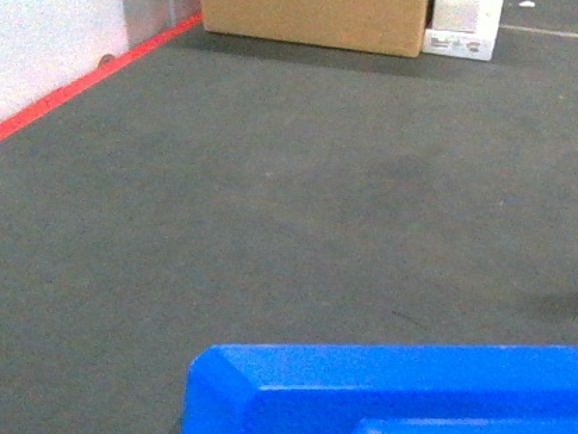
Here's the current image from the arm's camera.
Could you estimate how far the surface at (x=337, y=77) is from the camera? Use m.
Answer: 1.051
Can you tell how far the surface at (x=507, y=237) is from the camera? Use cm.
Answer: 60.8
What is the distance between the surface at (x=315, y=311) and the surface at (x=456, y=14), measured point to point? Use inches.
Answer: 34.3
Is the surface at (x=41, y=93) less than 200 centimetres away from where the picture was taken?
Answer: Yes.
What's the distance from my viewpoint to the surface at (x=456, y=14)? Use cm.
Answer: 115.1
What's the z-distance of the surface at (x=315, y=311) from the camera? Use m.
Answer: 0.503
